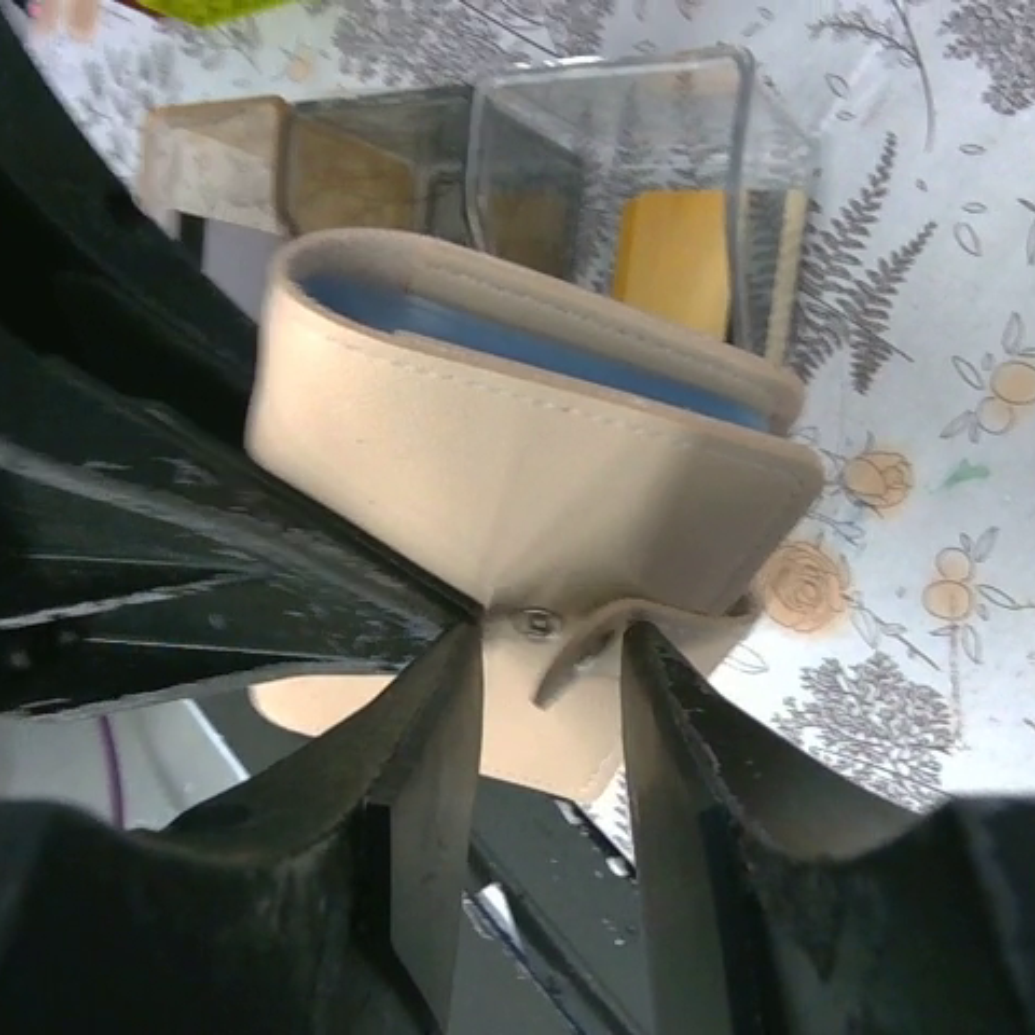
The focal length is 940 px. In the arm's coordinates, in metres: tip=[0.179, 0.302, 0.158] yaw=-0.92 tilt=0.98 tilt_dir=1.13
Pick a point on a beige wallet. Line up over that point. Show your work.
Beige wallet: at (600, 507)
Spot straight below the gripper: (553, 641)
Gap right in the picture ≈ 0.017 m
Gap up in the picture ≈ 0.022 m
Picture right, in the arm's axes = (cos(yaw), sin(yaw)) = (cos(-0.92), sin(-0.92)) = (0.606, -0.796)
Picture up, in the arm's axes = (-sin(yaw), cos(yaw)) = (0.796, 0.606)
Move = gap right · picture right + gap up · picture up = 0.017 · (0.606, -0.796) + 0.022 · (0.796, 0.606) = (0.028, 0.000) m
Goal = tip + move = (0.179, 0.302) + (0.028, 0.000) = (0.207, 0.302) m
Distance to move = √(0.028² + 0.000²) = 0.028 m
Lined up already (within 0.02 m)? 0.028 ≥ 0.02, so no
